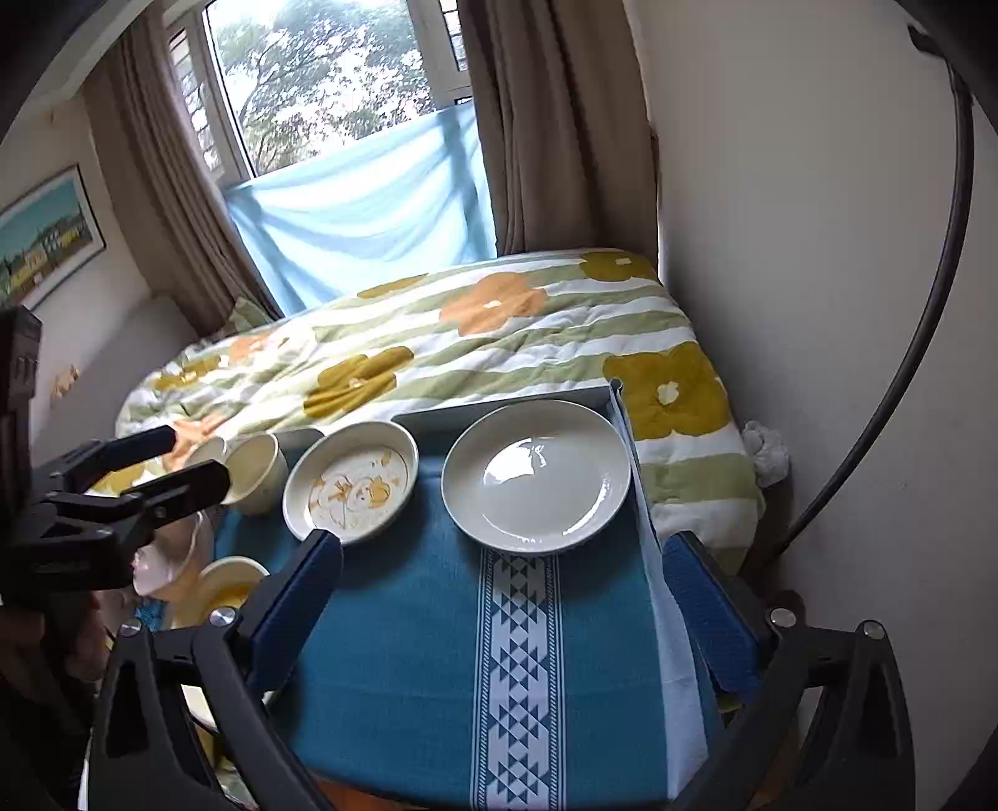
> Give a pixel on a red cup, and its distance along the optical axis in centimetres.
I can't see the red cup here.
